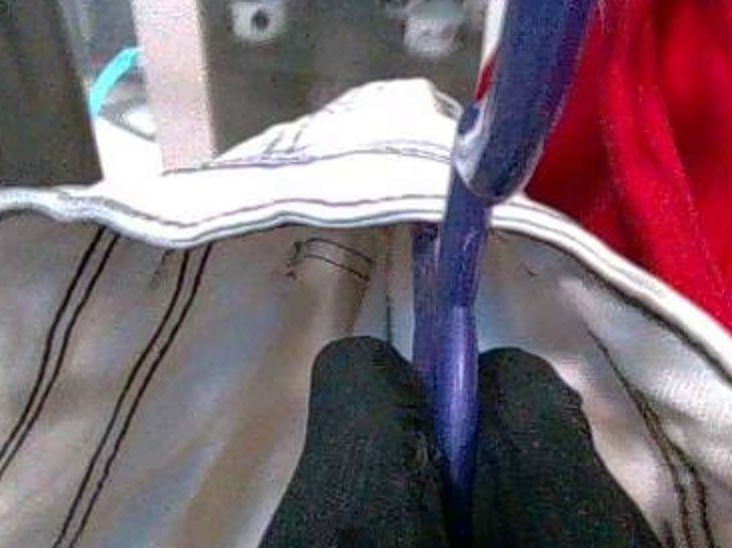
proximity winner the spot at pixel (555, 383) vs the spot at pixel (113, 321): the spot at pixel (555, 383)
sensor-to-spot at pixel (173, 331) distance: 121 millimetres
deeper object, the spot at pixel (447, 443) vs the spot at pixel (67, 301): the spot at pixel (67, 301)
